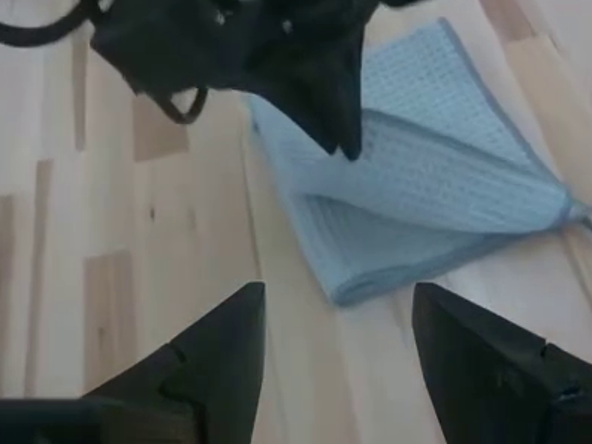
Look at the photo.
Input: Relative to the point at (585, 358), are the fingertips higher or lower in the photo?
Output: higher
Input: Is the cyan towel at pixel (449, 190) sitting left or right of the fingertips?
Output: right
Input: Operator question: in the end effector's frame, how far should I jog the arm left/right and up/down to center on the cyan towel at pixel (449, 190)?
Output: right by 79 millimetres and down by 29 millimetres
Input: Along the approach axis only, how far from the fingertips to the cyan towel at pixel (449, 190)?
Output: around 173 millimetres
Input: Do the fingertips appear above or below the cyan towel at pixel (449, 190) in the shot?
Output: below
